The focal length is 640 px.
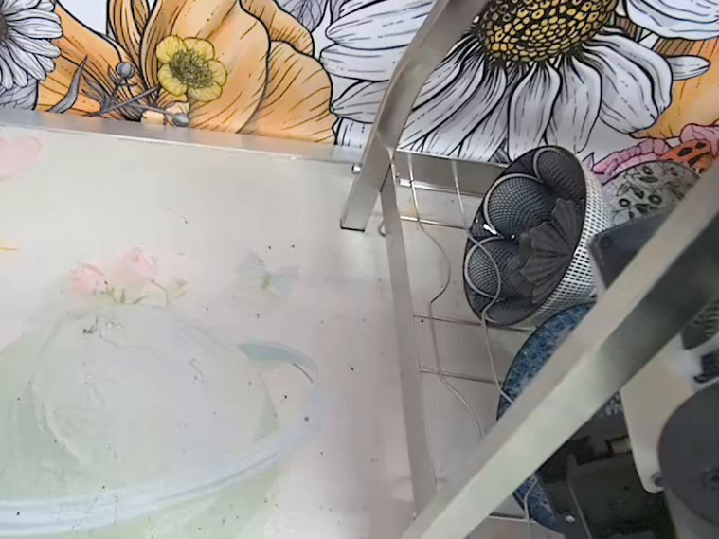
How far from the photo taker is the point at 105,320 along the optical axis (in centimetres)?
41.1

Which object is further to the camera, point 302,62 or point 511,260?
point 302,62

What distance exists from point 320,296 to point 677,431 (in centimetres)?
32.5

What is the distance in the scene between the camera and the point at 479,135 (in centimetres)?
63.0

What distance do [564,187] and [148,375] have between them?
30.0cm

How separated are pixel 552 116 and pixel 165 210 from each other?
0.364 m

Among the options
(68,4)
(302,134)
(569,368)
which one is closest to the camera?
(569,368)

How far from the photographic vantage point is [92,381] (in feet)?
1.257

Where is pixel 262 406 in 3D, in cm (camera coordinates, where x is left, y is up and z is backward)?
(6.5, -8.4, -40.6)

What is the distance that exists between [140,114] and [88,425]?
11.63 inches

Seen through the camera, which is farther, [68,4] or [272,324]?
[68,4]

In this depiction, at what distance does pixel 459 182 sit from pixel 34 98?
368 millimetres

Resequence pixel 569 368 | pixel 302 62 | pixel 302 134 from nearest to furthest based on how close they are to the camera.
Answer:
1. pixel 569 368
2. pixel 302 62
3. pixel 302 134

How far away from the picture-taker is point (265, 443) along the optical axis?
39.1cm

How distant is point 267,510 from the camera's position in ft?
1.200

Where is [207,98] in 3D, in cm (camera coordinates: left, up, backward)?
(13.7, 14.0, -55.6)

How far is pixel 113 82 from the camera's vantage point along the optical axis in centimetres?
53.3

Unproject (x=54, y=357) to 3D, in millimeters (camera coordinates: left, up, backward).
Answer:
(197, -53, -385)

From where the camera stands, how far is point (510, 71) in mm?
581

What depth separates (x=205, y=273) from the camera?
45.8 cm

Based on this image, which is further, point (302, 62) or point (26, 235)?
point (302, 62)

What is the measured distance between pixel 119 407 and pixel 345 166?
286mm

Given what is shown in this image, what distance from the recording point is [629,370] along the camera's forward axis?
0.636ft
